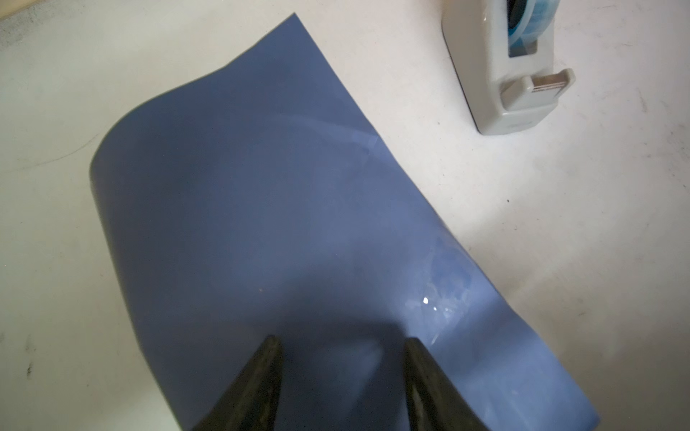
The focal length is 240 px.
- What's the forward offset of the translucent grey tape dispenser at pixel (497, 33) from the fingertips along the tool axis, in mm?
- It's 138 mm.
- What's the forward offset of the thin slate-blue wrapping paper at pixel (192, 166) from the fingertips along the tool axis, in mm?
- It's 45 mm.
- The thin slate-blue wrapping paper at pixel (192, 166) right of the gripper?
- No
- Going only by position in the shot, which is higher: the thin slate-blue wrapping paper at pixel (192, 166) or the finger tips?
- The thin slate-blue wrapping paper at pixel (192, 166) is higher in the shot.
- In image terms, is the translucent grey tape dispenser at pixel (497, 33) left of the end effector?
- No
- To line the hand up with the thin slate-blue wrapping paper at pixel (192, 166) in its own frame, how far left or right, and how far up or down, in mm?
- You'd move 67 mm left and 58 mm up.
